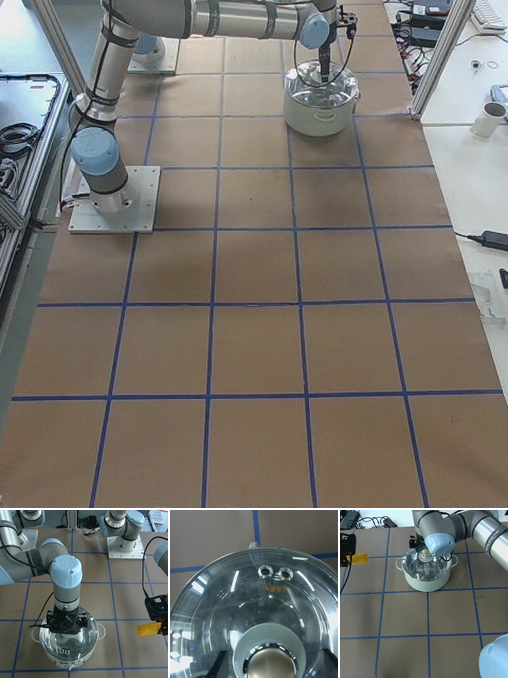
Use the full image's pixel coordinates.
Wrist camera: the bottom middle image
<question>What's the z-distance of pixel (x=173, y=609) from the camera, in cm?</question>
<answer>Looks like 18.9 centimeters.</answer>
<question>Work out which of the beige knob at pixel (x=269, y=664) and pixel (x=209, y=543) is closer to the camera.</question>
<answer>the beige knob at pixel (x=269, y=664)</answer>
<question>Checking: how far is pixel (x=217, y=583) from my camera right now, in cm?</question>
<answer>Approximately 20.4 centimeters.</answer>
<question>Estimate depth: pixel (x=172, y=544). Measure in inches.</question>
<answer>That's 13.2 inches.</answer>
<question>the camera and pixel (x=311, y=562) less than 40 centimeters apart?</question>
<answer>Yep</answer>
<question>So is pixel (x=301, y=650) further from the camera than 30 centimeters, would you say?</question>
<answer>Nope</answer>
